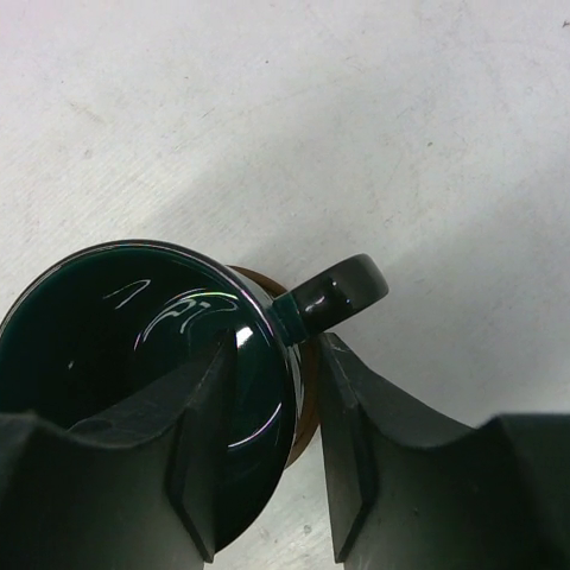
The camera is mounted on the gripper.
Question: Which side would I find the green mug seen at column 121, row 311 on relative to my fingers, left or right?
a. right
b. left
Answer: b

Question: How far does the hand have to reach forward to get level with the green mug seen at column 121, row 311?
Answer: 0.023 metres

